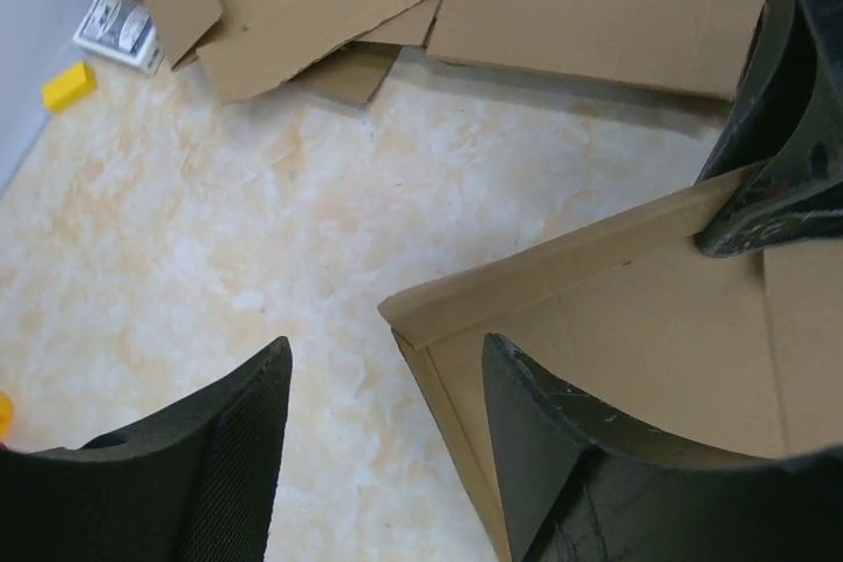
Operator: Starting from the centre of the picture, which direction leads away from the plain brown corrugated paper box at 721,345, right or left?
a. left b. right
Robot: a
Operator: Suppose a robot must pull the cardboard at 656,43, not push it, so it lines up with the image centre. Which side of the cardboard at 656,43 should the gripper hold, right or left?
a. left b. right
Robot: a
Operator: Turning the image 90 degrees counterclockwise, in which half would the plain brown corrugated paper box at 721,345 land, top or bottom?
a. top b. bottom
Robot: a
